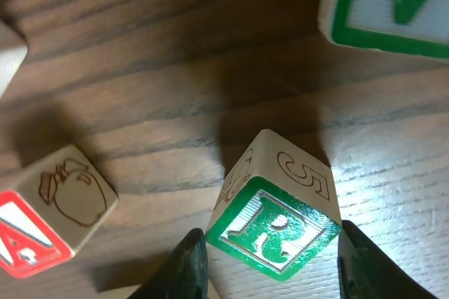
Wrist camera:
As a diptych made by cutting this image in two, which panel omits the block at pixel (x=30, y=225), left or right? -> right
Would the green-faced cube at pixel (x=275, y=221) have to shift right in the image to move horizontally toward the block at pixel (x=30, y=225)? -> no
